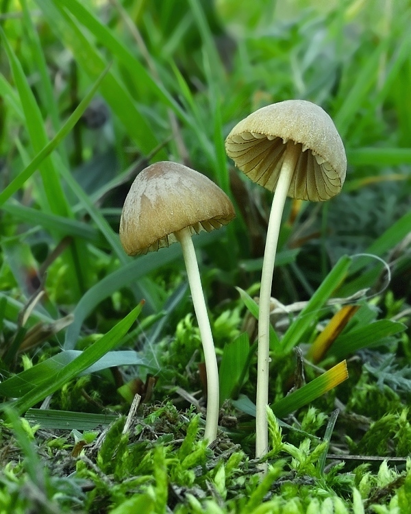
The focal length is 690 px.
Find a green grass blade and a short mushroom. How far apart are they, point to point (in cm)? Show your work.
Green grass blade: at (126, 281), depth: about 13.6 cm
Short mushroom: at (285, 171), depth: about 11.6 cm
Offset across the image: about 3.5 cm
Depth offset = 13.6 - 11.6 = 2.0 cm
Total distance = sqrt(offset across the image^2 + depth offset^2) = sqrt(3.5^2 + 2.0^2) = 4.0 cm
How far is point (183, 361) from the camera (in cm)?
13.0
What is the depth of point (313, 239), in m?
0.166
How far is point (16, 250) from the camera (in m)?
0.145
